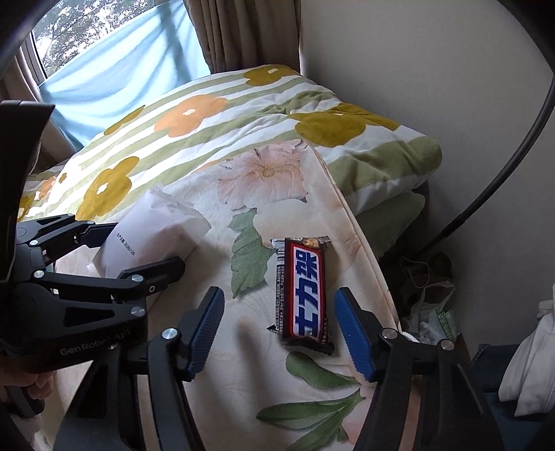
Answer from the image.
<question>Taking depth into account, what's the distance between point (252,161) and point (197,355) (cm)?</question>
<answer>Approx. 17.5cm</answer>
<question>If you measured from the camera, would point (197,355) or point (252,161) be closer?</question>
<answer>Point (197,355)</answer>
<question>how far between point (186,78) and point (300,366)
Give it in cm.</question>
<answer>Approx. 148.1cm</answer>
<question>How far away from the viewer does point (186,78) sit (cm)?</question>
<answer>Approx. 95.7cm</answer>
